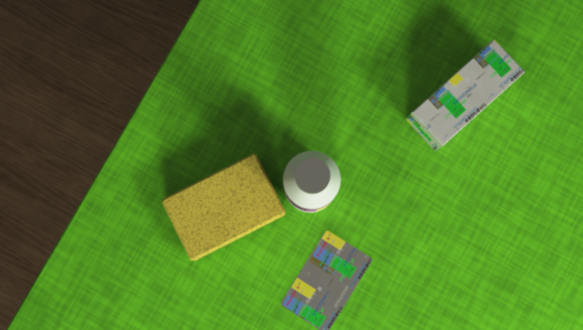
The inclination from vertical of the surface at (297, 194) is 27 degrees.
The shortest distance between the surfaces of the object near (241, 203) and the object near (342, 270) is 4.2 centimetres.
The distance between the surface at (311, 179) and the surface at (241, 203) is 11.6 centimetres.
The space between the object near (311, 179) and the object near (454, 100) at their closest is 9.1 centimetres.
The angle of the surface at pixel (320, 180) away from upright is 90 degrees.
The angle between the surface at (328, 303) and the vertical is 90 degrees.
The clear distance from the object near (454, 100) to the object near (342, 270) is 12.3 centimetres.
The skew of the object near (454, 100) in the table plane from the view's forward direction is 51 degrees.
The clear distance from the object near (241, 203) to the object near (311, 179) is 0.8 centimetres.
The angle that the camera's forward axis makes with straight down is 6 degrees.
